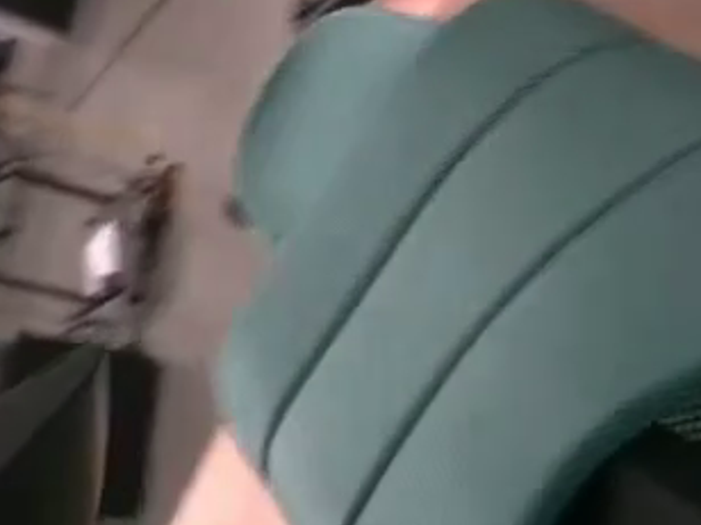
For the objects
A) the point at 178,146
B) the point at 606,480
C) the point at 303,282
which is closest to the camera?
the point at 606,480

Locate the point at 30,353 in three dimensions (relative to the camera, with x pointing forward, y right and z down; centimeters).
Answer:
(252.1, -115.4, 33.2)

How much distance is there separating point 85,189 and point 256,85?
1162mm

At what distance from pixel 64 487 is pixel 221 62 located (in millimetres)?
3142

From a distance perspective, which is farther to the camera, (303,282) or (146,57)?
(146,57)

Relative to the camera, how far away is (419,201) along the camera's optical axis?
0.10 metres

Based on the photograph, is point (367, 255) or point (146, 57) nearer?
point (367, 255)

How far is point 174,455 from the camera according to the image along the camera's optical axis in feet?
8.36

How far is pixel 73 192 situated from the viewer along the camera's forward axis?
3372 mm

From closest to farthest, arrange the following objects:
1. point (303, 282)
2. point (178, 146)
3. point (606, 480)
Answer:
point (606, 480)
point (303, 282)
point (178, 146)

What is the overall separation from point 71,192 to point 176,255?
31.79 inches

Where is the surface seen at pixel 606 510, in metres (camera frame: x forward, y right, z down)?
(0.079, 0.025, 0.025)

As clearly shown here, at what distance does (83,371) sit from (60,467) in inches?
0.57

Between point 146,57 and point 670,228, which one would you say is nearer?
point 670,228

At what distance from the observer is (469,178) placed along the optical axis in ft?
0.33

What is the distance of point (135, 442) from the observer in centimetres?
264.1

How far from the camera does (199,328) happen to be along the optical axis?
8.685ft

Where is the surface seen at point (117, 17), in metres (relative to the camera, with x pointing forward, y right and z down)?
(4.543, -1.499, -1.587)

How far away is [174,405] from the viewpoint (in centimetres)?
264.3

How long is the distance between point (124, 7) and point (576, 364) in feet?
15.98

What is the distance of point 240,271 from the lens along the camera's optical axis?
8.228ft

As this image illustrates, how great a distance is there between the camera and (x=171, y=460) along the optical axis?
100.48 inches

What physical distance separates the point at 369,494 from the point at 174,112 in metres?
3.44
